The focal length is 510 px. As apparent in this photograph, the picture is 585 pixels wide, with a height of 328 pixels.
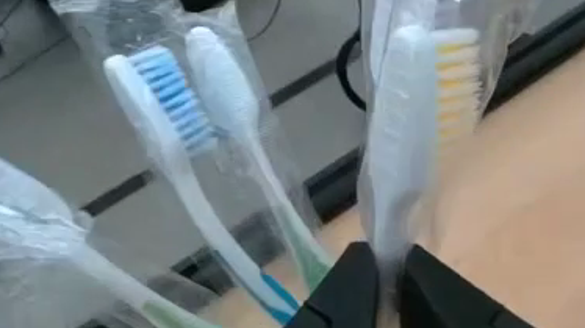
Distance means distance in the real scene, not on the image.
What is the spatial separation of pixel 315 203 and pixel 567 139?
148mm

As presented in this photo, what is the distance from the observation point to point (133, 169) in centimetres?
166.9

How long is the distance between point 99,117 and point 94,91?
7.17 inches

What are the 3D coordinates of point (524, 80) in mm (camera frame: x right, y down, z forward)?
(149, -54, 312)

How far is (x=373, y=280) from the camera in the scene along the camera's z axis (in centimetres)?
8.6

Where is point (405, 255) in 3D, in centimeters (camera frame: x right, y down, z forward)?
(2.2, 1.8, 9.8)

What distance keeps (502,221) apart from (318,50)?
1621mm

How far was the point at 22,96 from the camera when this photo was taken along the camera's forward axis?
2165 millimetres

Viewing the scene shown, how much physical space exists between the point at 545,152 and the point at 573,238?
0.188 feet

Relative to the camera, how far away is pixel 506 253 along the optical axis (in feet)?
0.789

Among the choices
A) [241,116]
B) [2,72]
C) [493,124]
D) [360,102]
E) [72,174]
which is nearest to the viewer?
[241,116]

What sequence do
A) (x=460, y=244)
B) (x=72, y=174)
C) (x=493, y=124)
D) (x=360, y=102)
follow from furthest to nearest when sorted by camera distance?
(x=72, y=174) → (x=360, y=102) → (x=493, y=124) → (x=460, y=244)

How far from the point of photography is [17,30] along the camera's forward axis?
256.9 cm

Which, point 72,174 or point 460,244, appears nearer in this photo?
point 460,244

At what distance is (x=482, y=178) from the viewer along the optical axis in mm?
274

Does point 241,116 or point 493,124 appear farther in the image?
point 493,124

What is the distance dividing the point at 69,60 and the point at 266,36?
892 millimetres

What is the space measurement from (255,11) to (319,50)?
1.464 feet

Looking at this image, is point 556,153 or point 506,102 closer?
point 556,153

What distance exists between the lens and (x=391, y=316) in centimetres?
10.0

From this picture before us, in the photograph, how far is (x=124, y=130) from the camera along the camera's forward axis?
1818 millimetres

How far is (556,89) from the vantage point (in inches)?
11.86

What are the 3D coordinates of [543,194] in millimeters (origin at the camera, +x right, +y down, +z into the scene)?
(133, 16, 256)
